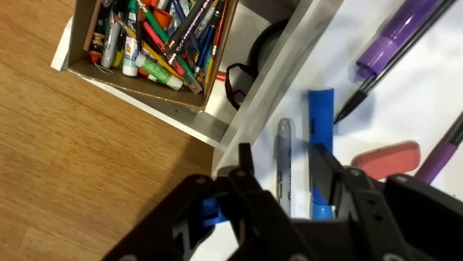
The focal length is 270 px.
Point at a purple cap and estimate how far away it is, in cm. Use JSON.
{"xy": [377, 55], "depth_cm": 18.4}
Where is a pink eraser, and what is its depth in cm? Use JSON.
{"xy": [393, 160], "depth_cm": 21.1}
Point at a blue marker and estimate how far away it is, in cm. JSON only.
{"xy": [320, 97], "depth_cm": 18.7}
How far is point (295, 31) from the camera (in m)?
0.346
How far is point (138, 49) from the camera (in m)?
0.385
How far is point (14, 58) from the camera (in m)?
0.884
